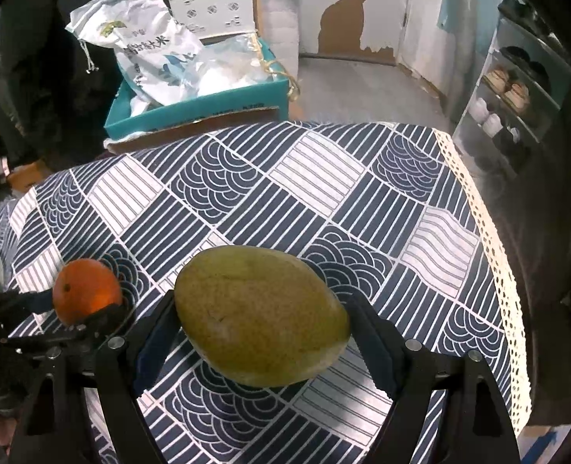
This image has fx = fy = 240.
- Calculate the distance from the tablecloth seen at (315, 182) to the orange seen at (87, 291).
- 8.8 in
- Calculate the distance from the yellow-green mango seen at (262, 317) to the surface at (100, 57).
- 22.6 in
- Calculate the distance from the surface at (436, 113) to the surface at (182, 256).
- 54.2 in
- Calculate the distance from the surface at (120, 131) to the surface at (276, 357).
- 17.7 in
- Calculate the distance from the surface at (67, 191) to the surface at (146, 276).
- 7.0 in
